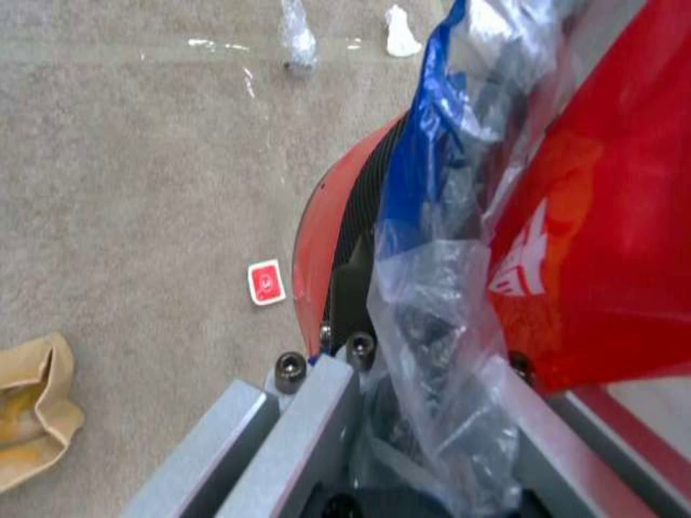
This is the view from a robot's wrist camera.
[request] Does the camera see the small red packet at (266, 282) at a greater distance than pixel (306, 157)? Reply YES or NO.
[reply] NO
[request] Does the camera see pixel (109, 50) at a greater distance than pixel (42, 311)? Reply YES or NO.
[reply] YES
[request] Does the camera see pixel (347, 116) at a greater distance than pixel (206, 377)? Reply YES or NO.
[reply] YES
